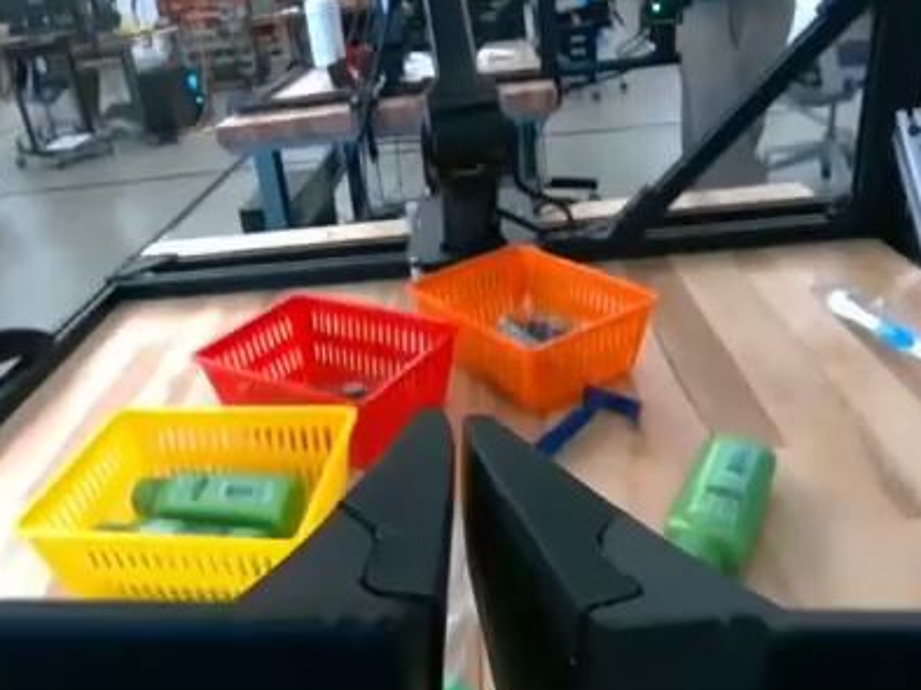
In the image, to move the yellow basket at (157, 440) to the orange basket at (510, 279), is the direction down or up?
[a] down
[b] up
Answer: b
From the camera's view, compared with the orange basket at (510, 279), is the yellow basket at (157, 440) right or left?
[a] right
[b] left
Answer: b
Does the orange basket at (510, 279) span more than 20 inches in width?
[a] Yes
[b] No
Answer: b
